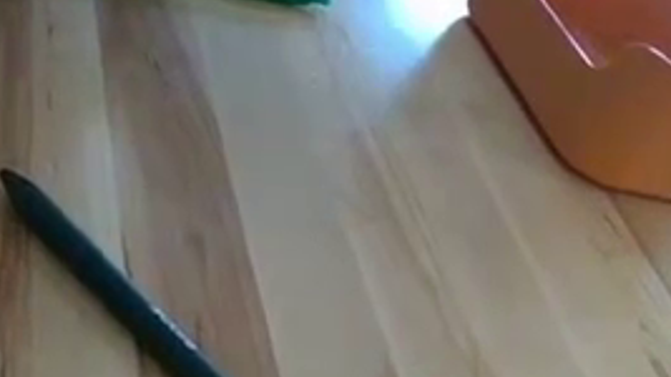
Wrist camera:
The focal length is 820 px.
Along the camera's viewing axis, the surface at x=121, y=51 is 13.1 in out.
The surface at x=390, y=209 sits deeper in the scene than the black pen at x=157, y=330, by 4.2 in.
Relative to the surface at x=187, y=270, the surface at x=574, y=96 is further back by 6.5 in.
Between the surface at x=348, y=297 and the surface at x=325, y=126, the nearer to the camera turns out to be the surface at x=348, y=297.
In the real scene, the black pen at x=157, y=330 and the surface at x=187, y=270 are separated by 1.4 in, point to point.
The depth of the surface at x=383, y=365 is 10.5 in.
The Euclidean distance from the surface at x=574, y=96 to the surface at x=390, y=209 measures 5.8 in.
